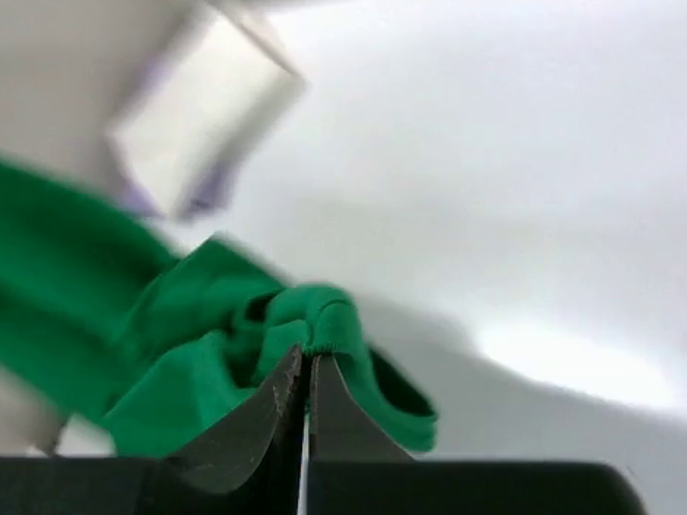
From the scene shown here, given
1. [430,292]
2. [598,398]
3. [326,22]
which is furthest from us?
[326,22]

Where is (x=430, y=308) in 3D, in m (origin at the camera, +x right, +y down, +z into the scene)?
(0.077, 0.046, 0.511)

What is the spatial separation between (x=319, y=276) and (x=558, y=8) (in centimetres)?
33.1

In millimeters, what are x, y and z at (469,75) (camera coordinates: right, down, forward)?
(118, -171, 552)

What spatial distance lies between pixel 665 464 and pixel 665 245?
0.493 feet

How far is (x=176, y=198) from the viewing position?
0.762m

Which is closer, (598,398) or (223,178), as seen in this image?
(598,398)

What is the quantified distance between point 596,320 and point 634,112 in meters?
0.165

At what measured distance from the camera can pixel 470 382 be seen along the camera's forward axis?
471 millimetres

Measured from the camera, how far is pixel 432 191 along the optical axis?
0.543 m

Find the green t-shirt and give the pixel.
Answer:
(204, 333)

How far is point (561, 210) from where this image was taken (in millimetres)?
464

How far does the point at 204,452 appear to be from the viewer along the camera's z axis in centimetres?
7.9

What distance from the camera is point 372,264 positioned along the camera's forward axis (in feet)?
1.843

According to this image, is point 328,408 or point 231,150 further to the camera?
point 231,150

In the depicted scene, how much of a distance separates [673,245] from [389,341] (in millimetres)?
240

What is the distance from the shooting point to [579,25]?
498 millimetres

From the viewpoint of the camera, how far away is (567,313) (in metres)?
0.440
